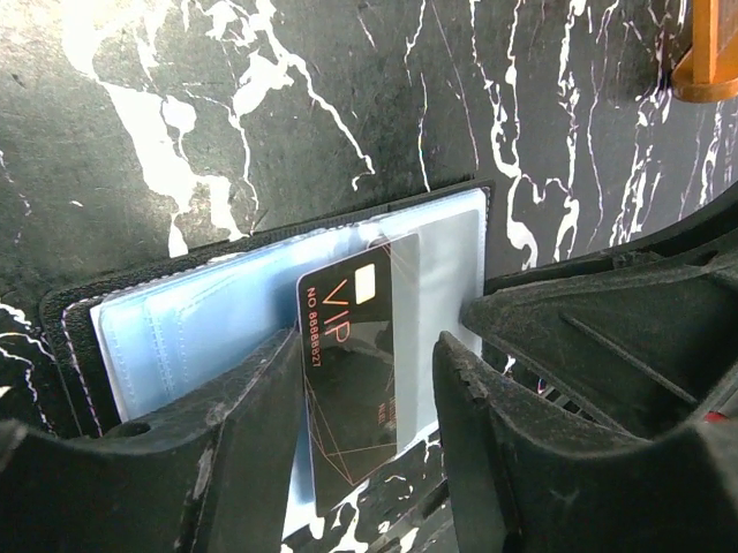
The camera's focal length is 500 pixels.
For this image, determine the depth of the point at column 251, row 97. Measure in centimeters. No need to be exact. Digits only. 13
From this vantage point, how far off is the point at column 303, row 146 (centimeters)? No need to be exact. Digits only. 14
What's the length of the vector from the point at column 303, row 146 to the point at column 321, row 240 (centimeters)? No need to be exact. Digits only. 3
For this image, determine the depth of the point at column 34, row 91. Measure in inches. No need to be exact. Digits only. 4
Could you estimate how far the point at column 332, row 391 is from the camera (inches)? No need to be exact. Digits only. 6
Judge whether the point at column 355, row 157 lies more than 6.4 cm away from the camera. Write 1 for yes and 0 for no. 1
